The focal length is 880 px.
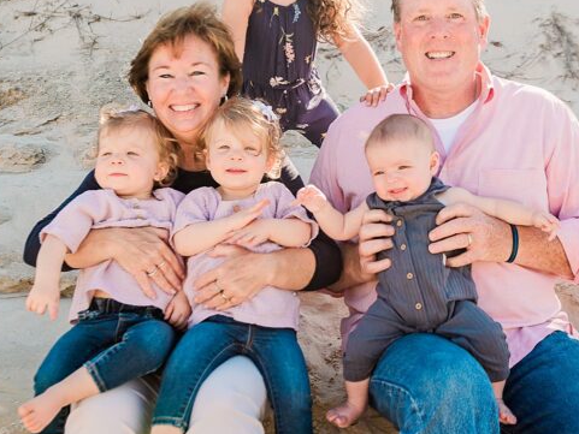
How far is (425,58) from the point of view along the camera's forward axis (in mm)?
2771

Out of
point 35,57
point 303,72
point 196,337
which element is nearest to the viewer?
point 196,337

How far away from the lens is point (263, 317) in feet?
8.47

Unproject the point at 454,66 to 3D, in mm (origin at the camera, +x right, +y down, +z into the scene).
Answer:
(527, -480, 2748)

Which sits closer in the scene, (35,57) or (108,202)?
(108,202)

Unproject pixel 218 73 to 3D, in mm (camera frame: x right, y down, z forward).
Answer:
(-239, -484, 2953)

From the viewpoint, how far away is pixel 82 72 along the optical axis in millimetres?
5259

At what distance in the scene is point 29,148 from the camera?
464 centimetres

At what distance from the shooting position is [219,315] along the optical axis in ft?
8.48

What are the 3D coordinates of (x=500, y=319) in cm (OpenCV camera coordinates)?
(64, 31, 266)

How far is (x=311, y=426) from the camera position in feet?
8.15

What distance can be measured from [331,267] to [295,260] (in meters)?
0.15

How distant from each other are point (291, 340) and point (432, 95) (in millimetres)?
925

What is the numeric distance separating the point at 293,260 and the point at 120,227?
21.1 inches

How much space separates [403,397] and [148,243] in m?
0.90

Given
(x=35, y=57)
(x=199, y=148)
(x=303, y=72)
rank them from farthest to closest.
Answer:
1. (x=35, y=57)
2. (x=303, y=72)
3. (x=199, y=148)

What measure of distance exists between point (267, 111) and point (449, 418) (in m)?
1.21

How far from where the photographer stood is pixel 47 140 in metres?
4.73

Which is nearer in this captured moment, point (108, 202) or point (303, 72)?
point (108, 202)

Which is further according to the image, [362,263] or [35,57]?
[35,57]

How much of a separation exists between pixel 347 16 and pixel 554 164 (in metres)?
1.53

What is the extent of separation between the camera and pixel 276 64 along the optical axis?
3.87 metres

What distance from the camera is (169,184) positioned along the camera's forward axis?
2943mm
